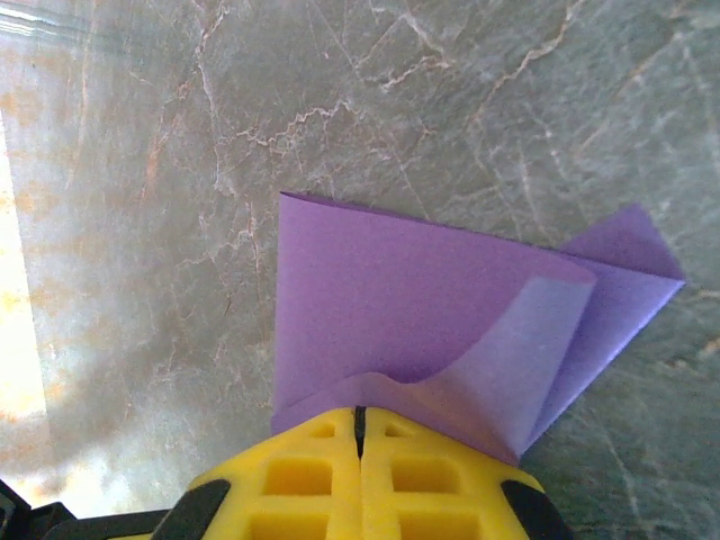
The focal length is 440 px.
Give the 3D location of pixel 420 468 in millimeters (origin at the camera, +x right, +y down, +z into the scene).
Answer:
(9, 33, 72)

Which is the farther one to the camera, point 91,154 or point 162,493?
point 91,154

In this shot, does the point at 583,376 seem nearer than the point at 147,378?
Yes

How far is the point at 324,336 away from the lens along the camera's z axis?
10.3 cm

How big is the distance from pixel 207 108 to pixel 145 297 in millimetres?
108

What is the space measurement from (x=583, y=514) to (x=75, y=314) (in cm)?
38.2

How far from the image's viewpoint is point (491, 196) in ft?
0.229

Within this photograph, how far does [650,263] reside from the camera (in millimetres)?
55

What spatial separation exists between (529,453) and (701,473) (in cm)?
2.3

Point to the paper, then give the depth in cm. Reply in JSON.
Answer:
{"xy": [394, 293], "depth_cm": 8.6}

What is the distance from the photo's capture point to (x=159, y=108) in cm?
16.7

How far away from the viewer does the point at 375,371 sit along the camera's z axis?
0.303ft

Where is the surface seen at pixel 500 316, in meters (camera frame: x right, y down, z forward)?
(0.022, 0.008, 0.070)

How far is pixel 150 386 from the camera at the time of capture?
0.219 meters

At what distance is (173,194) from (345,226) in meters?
0.102

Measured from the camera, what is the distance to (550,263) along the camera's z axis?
0.206 feet

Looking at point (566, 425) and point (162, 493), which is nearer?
point (566, 425)

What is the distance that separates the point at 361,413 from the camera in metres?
0.087
